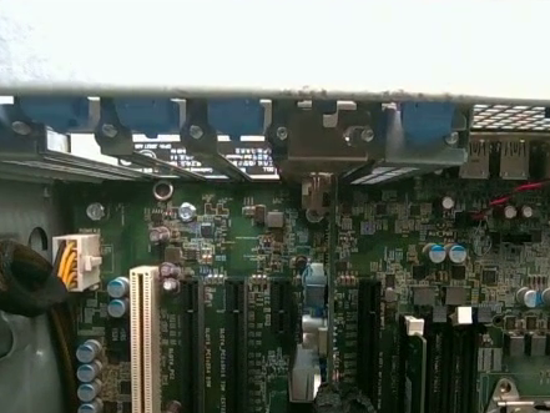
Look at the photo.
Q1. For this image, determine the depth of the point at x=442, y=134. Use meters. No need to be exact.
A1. 0.11 meters

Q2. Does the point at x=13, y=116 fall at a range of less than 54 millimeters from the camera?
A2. No

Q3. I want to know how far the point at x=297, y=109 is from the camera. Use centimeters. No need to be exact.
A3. 12 centimeters

